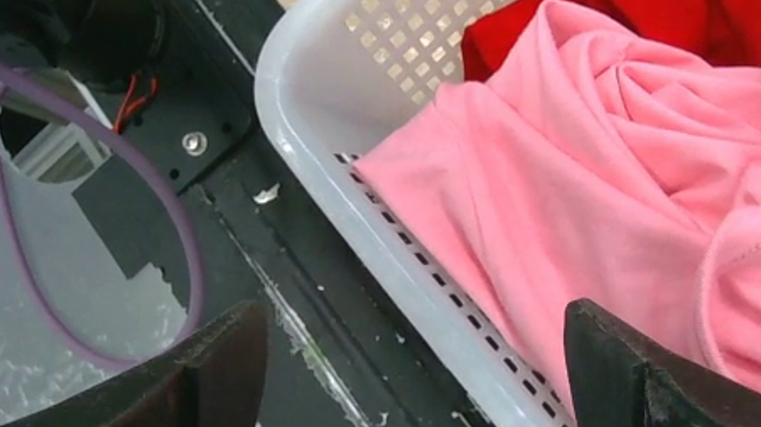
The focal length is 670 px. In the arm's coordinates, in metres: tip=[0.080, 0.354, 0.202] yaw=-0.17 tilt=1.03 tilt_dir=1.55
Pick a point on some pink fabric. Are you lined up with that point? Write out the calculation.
Pink fabric: pixel (755, 213)
Where the gripper would land if it went straight down: (481, 317)
Error right in the picture ≈ 0.086 m
Error up in the picture ≈ 0.028 m
Picture right, in the arm's axes = (cos(yaw), sin(yaw)) = (cos(-0.17), sin(-0.17)) = (0.986, -0.169)
Picture up, in the arm's axes = (-sin(yaw), cos(yaw)) = (0.169, 0.986)
Move = error right × picture right + error up × picture up = 0.086 × (0.986, -0.169) + 0.028 × (0.169, 0.986) = (0.090, 0.013) m
New position = tip + move = (0.080, 0.354) + (0.090, 0.013) = (0.170, 0.367) m
Distance to move = √(0.090² + 0.013²) = 0.091 m
Lined up (within 0.02 m)? 0.091 ≥ 0.02, so no
